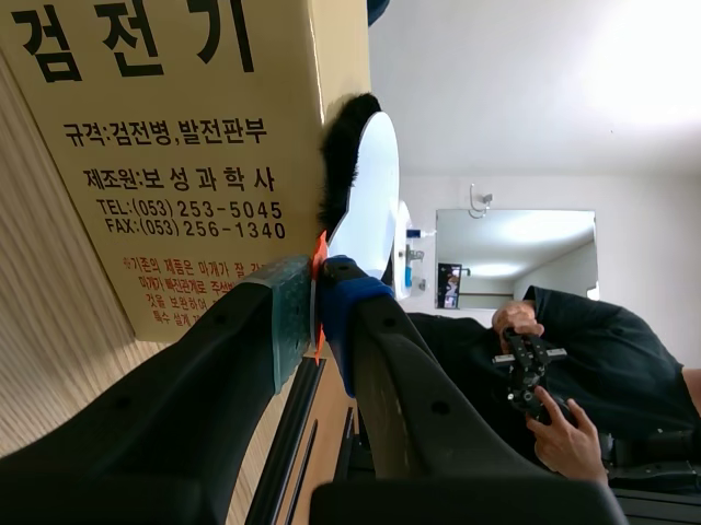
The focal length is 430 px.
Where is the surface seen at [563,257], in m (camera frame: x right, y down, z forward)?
(1.303, -0.017, 2.692)

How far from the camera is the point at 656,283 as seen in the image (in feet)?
7.562

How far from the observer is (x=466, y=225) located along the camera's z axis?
104.29 inches

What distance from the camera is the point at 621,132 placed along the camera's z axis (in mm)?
1970

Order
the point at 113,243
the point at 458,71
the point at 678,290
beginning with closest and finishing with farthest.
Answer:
the point at 113,243
the point at 458,71
the point at 678,290

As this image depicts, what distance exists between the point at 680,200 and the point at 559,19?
157.2 cm

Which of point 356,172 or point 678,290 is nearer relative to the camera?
point 356,172

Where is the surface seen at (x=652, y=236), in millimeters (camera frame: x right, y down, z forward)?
(1631, -130, 2339)

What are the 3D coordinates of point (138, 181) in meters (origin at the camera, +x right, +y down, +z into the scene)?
(-0.078, -0.028, 0.151)

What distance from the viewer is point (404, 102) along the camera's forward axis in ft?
6.168

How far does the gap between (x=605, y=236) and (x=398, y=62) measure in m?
1.589

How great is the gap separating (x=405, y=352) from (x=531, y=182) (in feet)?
8.782

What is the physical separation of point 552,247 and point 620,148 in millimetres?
749

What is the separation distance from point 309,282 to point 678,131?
238.2 cm

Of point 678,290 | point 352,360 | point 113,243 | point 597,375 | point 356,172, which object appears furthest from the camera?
point 678,290

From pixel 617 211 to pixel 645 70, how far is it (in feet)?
3.414

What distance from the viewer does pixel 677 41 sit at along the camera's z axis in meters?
1.387

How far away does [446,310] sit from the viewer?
270.7cm

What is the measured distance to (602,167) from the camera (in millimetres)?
2327

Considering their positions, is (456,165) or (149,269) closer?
(149,269)

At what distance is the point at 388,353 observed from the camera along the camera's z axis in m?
0.079

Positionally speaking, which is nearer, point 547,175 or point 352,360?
point 352,360

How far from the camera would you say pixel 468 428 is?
0.063 meters
